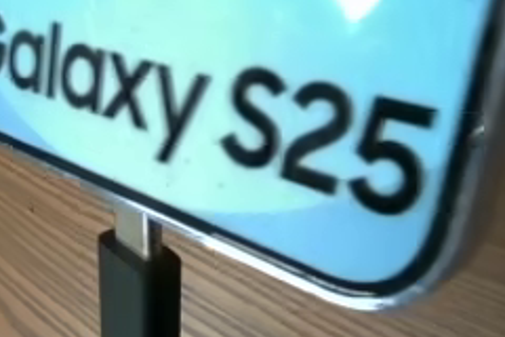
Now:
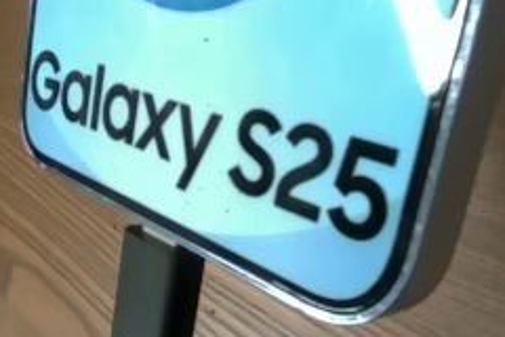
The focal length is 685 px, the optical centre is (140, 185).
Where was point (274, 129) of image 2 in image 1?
moved
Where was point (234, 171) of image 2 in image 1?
moved
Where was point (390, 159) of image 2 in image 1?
moved
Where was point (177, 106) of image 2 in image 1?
moved
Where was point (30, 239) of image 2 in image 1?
out of view
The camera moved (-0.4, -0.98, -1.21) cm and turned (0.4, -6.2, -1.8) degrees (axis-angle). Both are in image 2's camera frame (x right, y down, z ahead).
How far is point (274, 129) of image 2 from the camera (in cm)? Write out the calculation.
In image 1: it moved, so can't triangulate
Estimated depth: about 6.9 cm
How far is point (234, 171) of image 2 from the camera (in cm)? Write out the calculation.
In image 1: it moved, so can't triangulate
Estimated depth: about 7.3 cm
